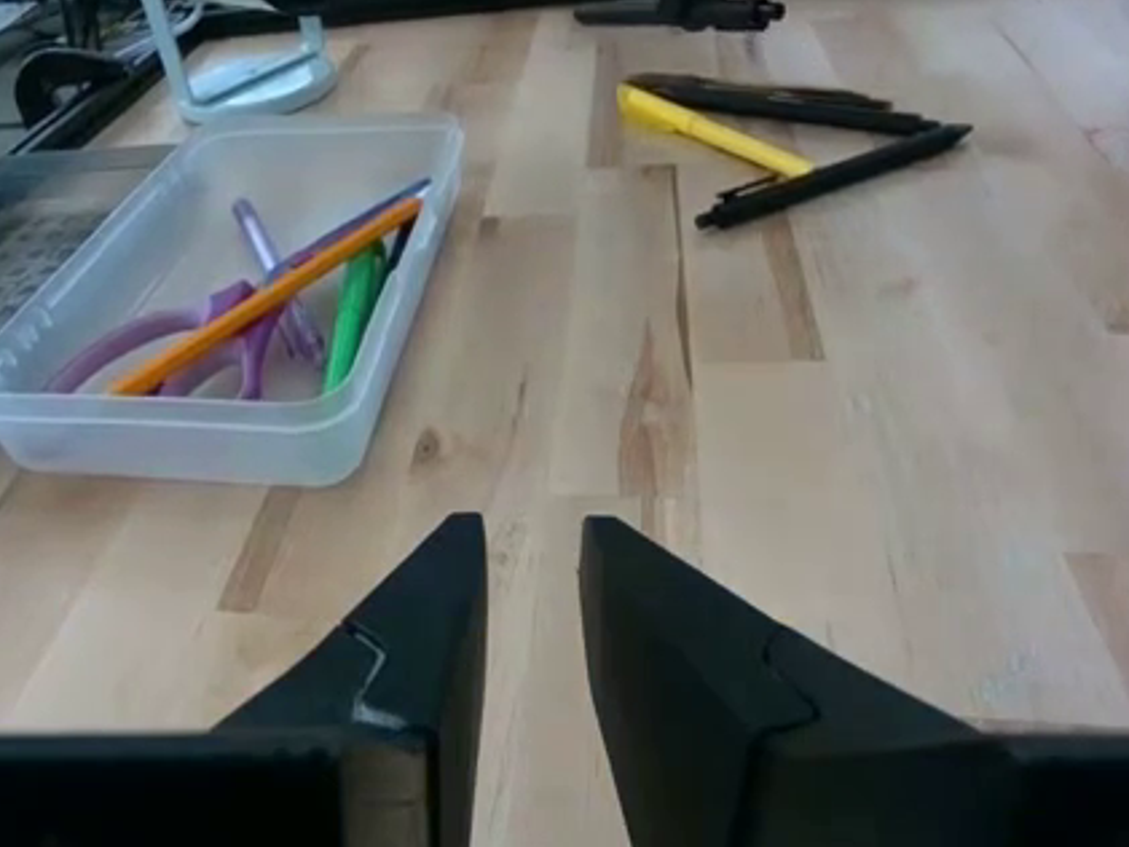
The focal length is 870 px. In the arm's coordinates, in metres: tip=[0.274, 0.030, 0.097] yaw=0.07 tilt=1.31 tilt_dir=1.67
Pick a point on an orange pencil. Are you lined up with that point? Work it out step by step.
Orange pencil: at (221, 328)
Going straight down, the gripper lands: below the picture
Error right in the picture ≈ -0.098 m
Error up in the picture ≈ 0.181 m
Picture right, in the arm's axes = (cos(yaw), sin(yaw)) = (cos(0.07), sin(0.07)) = (0.998, 0.070)
Picture up, in the arm's axes = (-sin(yaw), cos(yaw)) = (-0.070, 0.998)
Move = error right × picture right + error up × picture up = -0.098 × (0.998, 0.070) + 0.181 × (-0.070, 0.998) = (-0.110, 0.174) m
New position = tip + move = (0.274, 0.030) + (-0.110, 0.174) = (0.164, 0.204) m
Length of the move = √((-0.110)² + 0.174²) = 0.206 m
Lined up (within 0.02 m)? 0.206 ≥ 0.02, so no
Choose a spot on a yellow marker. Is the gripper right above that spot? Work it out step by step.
Yellow marker: at (644, 108)
Going straight down, the gripper lands: below the picture
Error right in the picture ≈ 0.081 m
Error up in the picture ≈ 0.372 m
Picture right, in the arm's axes = (cos(yaw), sin(yaw)) = (cos(0.07), sin(0.07)) = (0.998, 0.070)
Picture up, in the arm's axes = (-sin(yaw), cos(yaw)) = (-0.070, 0.998)
Move = error right × picture right + error up × picture up = 0.081 × (0.998, 0.070) + 0.372 × (-0.070, 0.998) = (0.055, 0.377) m
New position = tip + move = (0.274, 0.030) + (0.055, 0.377) = (0.329, 0.407) m
Length of the move = √(0.055² + 0.377²) = 0.381 m
Lined up (within 0.02 m)? 0.381 ≥ 0.02, so no
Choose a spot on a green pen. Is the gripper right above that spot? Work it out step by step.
Green pen: at (358, 274)
Going straight down, the gripper lands: below the picture
Error right in the picture ≈ -0.055 m
Error up in the picture ≈ 0.224 m
Picture right, in the arm's axes = (cos(yaw), sin(yaw)) = (cos(0.07), sin(0.07)) = (0.998, 0.070)
Picture up, in the arm's axes = (-sin(yaw), cos(yaw)) = (-0.070, 0.998)
Move = error right × picture right + error up × picture up = -0.055 × (0.998, 0.070) + 0.224 × (-0.070, 0.998) = (-0.071, 0.220) m
New position = tip + move = (0.274, 0.030) + (-0.071, 0.220) = (0.203, 0.250) m
Length of the move = √((-0.071)² + 0.220²) = 0.231 m
Lined up (within 0.02 m)? 0.231 ≥ 0.02, so no
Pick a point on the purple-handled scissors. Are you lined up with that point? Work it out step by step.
Purple-handled scissors: at (156, 325)
Going straight down, the gripper lands: below the picture
Error right in the picture ≈ -0.128 m
Error up in the picture ≈ 0.197 m
Picture right, in the arm's axes = (cos(yaw), sin(yaw)) = (cos(0.07), sin(0.07)) = (0.998, 0.070)
Picture up, in the arm's axes = (-sin(yaw), cos(yaw)) = (-0.070, 0.998)
Move = error right × picture right + error up × picture up = -0.128 × (0.998, 0.070) + 0.197 × (-0.070, 0.998) = (-0.142, 0.188) m
New position = tip + move = (0.274, 0.030) + (-0.142, 0.188) = (0.132, 0.218) m
Length of the move = √((-0.142)² + 0.188²) = 0.236 m
Lined up (within 0.02 m)? 0.236 ≥ 0.02, so no
